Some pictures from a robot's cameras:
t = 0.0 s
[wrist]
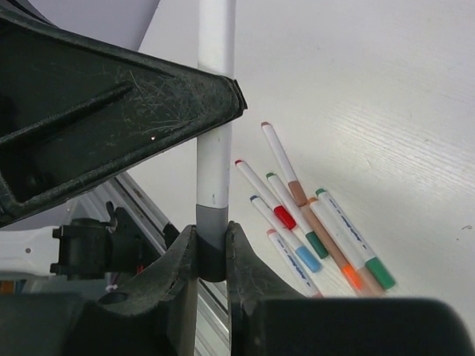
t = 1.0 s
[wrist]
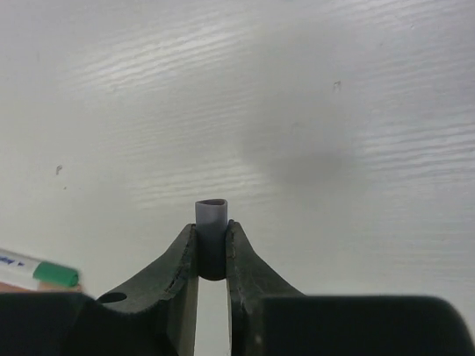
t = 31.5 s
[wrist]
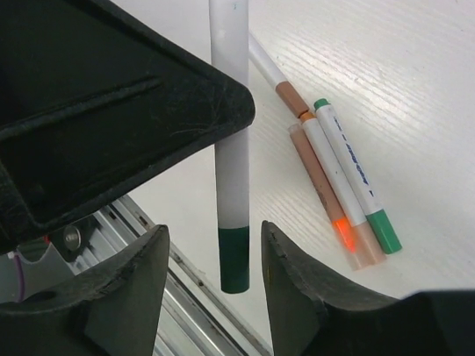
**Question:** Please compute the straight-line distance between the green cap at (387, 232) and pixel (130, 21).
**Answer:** 21.3 cm

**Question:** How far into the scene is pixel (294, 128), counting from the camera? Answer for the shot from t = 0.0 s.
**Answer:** 43.1 cm

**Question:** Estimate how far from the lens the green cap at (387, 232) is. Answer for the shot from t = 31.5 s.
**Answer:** 24.0 cm

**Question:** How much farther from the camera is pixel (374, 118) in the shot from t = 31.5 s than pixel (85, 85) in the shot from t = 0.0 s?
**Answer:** 13.7 cm

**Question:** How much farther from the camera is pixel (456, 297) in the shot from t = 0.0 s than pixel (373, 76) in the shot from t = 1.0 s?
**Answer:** 13.3 cm

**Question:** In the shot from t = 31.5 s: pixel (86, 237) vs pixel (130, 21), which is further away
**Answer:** pixel (86, 237)

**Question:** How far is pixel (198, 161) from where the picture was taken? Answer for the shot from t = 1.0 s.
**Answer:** 20.1 cm

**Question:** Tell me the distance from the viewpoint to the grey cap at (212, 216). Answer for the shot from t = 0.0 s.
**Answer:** 13.1 cm

